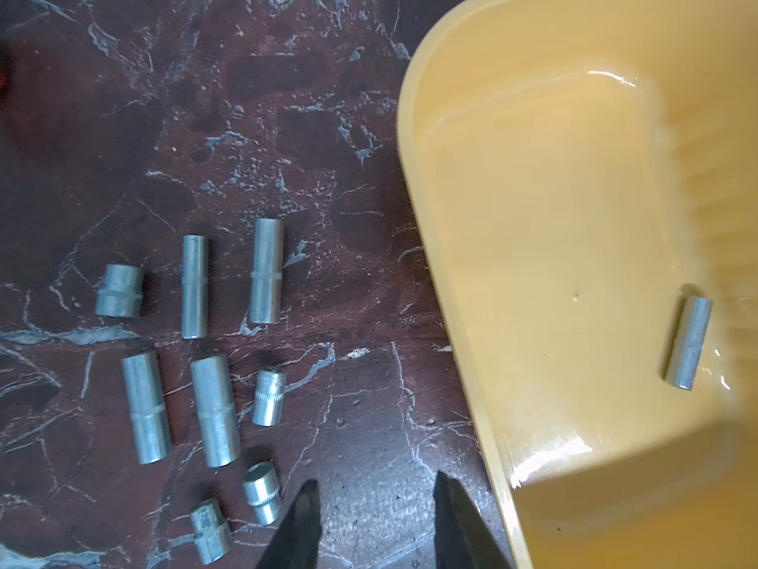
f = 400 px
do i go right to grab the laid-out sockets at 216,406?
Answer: No.
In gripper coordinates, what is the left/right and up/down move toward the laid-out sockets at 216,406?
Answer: Left: 7.7 cm / down: 4.8 cm.
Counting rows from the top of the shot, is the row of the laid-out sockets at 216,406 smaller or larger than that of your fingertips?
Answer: Smaller.
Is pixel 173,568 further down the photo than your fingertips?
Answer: Yes.
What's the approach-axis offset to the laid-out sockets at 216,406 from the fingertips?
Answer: 7.7 cm.
